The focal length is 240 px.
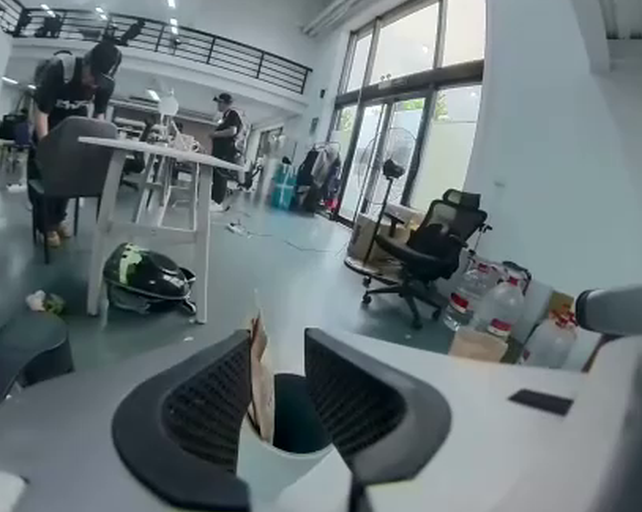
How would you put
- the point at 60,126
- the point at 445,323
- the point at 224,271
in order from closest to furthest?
the point at 60,126
the point at 224,271
the point at 445,323

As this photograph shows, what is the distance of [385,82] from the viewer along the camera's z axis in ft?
10.984

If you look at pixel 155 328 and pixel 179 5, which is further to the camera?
pixel 179 5

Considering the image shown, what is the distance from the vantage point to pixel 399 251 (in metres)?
1.656

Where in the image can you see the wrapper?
(259,380)

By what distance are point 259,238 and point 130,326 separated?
5.597ft

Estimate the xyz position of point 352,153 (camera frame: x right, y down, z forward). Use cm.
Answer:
(64.4, -191.0, 426.4)

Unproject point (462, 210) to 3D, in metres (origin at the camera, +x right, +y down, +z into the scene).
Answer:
(1.203, -0.346, 1.899)

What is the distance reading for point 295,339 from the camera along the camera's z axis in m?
1.170

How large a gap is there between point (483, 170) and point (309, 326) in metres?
2.247

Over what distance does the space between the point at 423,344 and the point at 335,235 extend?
2.288m

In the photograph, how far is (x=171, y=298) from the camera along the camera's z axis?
3.149 ft

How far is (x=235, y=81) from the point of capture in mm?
4201

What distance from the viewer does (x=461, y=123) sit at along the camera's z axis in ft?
8.406

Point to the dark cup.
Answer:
(295,416)

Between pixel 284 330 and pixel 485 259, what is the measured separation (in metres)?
1.887

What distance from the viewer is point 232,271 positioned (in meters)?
1.578

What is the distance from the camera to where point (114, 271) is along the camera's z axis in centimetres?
76.5

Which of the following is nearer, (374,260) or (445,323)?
(445,323)
